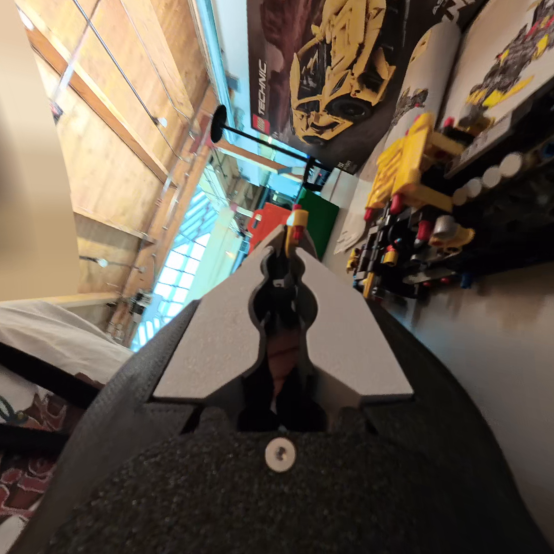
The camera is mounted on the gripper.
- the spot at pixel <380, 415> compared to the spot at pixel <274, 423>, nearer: The spot at pixel <380, 415>.
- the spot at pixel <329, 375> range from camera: 6.8 centimetres.
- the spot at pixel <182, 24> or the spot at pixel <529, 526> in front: The spot at pixel <529, 526>.
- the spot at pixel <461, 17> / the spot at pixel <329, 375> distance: 40.8 centimetres.
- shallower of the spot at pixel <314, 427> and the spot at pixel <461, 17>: The spot at pixel <314, 427>.
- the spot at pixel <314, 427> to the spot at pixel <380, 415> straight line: 15.9 centimetres.
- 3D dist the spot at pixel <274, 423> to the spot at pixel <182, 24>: 581.6 centimetres.
